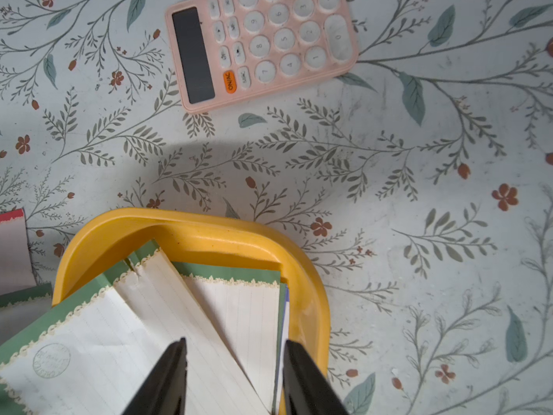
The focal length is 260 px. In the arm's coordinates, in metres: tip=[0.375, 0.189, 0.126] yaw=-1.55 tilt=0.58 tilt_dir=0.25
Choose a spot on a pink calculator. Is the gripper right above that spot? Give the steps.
Pink calculator: pixel (261, 37)
Where the gripper would land: (260, 294)
Gap right in the picture ≈ 0.001 m
Gap up in the picture ≈ 0.183 m
Picture right, in the arm's axes = (cos(yaw), sin(yaw)) = (cos(-1.55), sin(-1.55)) = (0.021, -1.000)
Picture up, in the arm's axes = (-sin(yaw), cos(yaw)) = (1.000, 0.021)
Move = gap right × picture right + gap up × picture up = 0.001 × (0.021, -1.000) + 0.183 × (1.000, 0.021) = (0.183, 0.003) m
Goal = tip + move = (0.375, 0.189) + (0.183, 0.003) = (0.558, 0.192) m
Length of the move = √(0.183² + 0.003²) = 0.183 m
Lined up (within 0.02 m)? 0.183 ≥ 0.02, so no
